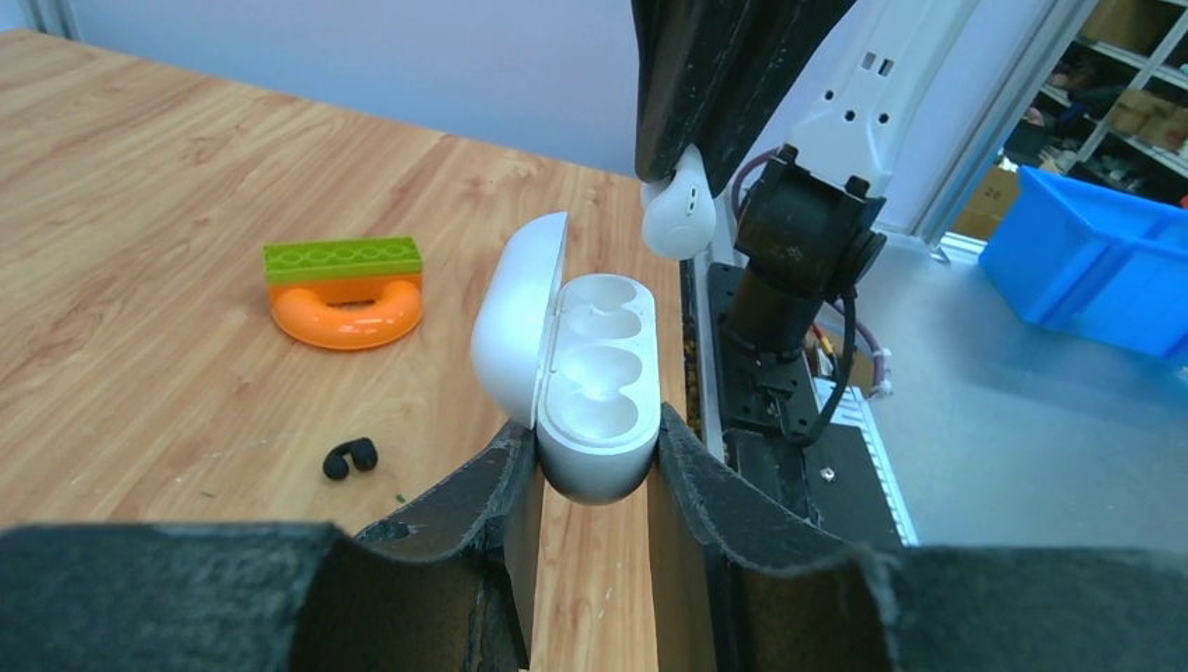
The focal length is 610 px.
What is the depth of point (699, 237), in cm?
13.1
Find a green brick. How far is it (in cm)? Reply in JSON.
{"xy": [299, 262], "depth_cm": 38.2}
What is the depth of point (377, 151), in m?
0.589
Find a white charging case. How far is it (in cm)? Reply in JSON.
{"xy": [562, 343], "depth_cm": 13.0}
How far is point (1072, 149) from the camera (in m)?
3.267
